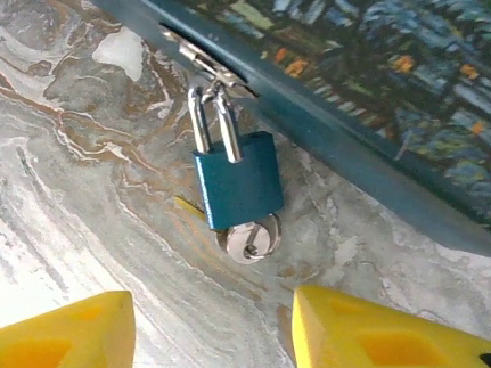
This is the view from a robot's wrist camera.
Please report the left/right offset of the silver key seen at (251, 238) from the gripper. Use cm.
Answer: 1.3 cm right or so.
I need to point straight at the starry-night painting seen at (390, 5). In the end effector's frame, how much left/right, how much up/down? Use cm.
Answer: You'd move 3.0 cm right and 6.1 cm up.
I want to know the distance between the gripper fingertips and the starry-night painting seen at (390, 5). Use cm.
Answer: I'd put it at 6.8 cm.
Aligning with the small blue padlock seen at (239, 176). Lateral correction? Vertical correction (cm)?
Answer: Correction is 0.8 cm right and 0.6 cm up.
